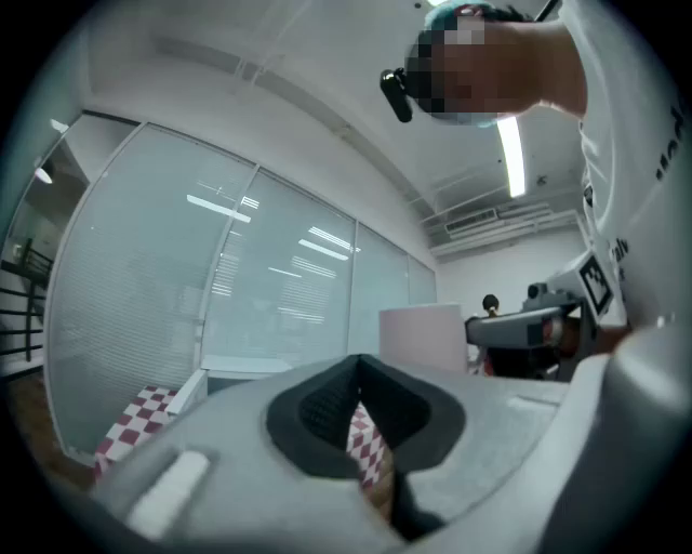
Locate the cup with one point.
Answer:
(423, 335)

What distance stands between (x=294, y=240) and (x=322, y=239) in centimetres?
31.0

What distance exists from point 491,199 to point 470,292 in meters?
1.950

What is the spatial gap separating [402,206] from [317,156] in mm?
1863

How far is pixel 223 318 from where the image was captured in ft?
3.180

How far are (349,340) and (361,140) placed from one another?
2821mm

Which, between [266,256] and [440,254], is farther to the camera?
[440,254]

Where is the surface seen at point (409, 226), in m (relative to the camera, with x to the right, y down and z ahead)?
(1.176, -0.920, 2.911)

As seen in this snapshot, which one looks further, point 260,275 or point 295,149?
point 295,149

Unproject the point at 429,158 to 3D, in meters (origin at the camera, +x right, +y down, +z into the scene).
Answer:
(1.295, -1.832, 2.077)

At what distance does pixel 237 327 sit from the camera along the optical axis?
3.353 feet

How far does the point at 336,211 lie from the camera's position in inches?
71.52

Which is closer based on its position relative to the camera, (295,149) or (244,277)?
(244,277)

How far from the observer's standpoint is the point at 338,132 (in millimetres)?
1990

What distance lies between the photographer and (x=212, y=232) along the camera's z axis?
0.986 meters

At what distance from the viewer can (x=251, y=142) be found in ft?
3.959

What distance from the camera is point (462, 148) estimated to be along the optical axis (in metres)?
1.781

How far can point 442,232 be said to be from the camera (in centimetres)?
344.5
